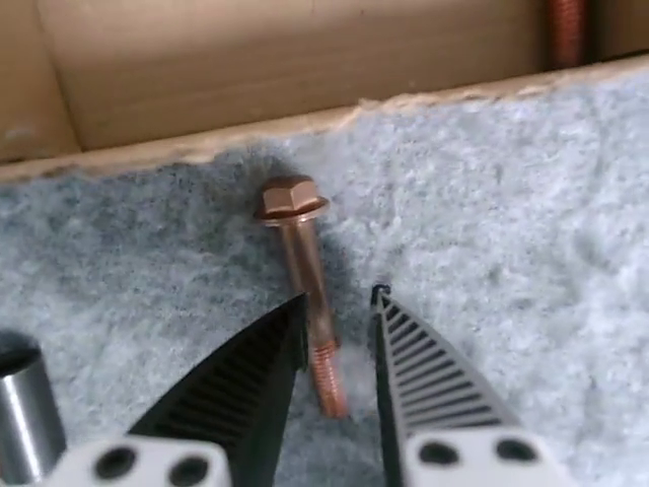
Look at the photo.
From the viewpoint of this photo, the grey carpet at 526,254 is 0.140m away.
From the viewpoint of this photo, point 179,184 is 0.128m away.
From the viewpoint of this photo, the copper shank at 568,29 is 0.120m away.
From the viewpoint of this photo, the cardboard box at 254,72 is 0.122m away.
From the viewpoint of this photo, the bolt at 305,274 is 0.130m away.
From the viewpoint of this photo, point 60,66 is 0.118m away.
